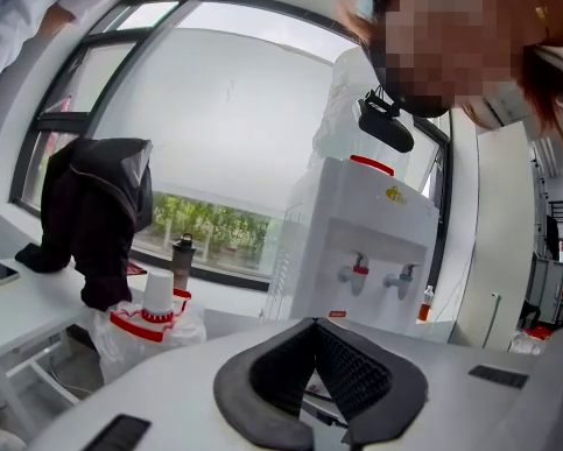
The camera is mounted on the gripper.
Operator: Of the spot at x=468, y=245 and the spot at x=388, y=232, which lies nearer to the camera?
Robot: spot at x=388, y=232
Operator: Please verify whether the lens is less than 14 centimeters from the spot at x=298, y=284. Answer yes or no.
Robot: No.
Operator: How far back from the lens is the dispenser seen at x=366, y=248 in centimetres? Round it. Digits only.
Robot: 27
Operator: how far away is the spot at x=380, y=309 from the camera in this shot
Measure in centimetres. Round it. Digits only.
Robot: 28
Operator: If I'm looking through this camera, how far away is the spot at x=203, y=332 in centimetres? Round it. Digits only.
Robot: 36
